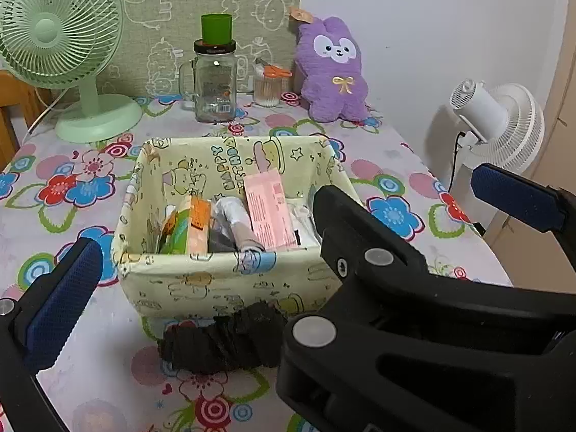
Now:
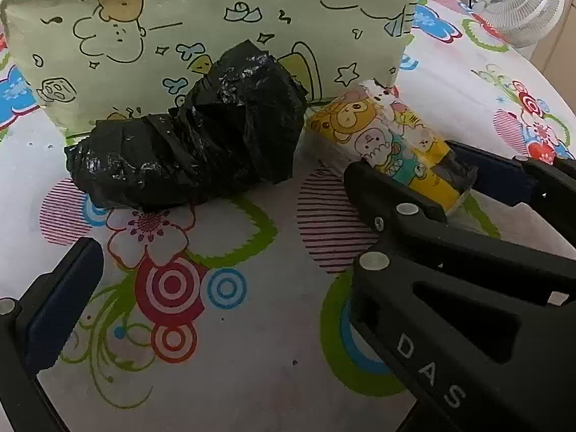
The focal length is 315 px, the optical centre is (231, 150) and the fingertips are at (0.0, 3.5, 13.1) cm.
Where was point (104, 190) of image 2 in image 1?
[175, 357]
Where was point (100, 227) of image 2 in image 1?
[173, 378]
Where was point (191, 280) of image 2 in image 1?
[225, 408]
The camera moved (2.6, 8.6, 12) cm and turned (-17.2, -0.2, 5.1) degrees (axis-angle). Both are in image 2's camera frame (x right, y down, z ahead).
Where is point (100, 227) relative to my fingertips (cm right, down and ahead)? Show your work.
Match in image 1: (173, 378)
Lens distortion: large, but it mostly cancels out here
With the camera's turn undone = (173, 378) rotated by (17.2, 0.2, -5.1) degrees = (196, 260)
Disparity in x = 196 − 100 = 96 px
Pixels from centre = 196 − 231 = -35 px
Depth = (focal length × move right − pixels from centre × move ahead) / disparity = (315 × 2.6 − (-35) × 12) / 96 = (819 − (-420)) / 96 = 1239 / 96 = 12.9 cm
Right of the camera ≈ -5.8 cm
Down from the camera ≈ 3.4 cm
Offset = (right, down, depth) − fingertips = (-5.8, 3.4, 12.9) − (0.0, 3.5, 13.1) = (-5.8, -0.1, -0.2) cm
Is that point where the fingertips would close? no
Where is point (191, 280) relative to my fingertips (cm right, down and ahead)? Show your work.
Match in image 1: (225, 408)
Lens distortion: too large to triangulate
Depth ≈ 11.5 cm
Right of the camera ≈ -1.5 cm
Down from the camera ≈ 5.0 cm
Offset = (right, down, depth) − fingertips = (-1.5, 5.0, 11.5) − (0.0, 3.5, 13.1) = (-1.5, 1.5, -1.6) cm
Is that point where the fingertips would close? maybe
